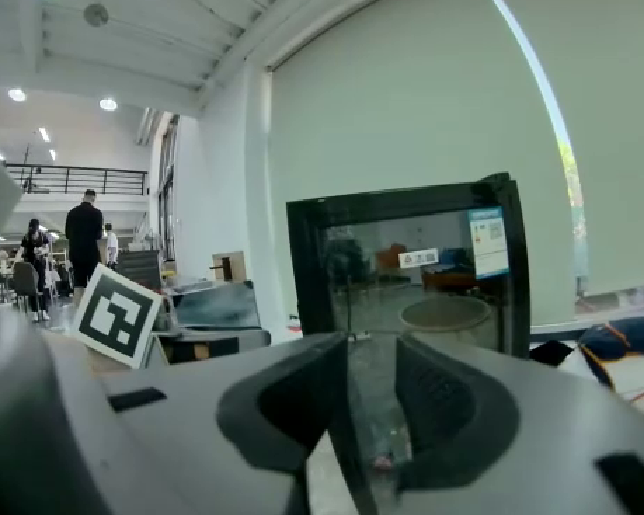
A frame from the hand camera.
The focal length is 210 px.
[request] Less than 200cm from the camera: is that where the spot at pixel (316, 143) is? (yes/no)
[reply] yes
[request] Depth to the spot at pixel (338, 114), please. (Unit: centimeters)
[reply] 109.1cm
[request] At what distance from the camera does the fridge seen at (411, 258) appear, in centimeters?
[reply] 28.4cm
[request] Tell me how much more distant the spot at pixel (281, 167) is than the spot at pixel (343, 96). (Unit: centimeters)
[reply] 42.7cm
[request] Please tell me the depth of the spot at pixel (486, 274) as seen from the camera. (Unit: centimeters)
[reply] 26.7cm
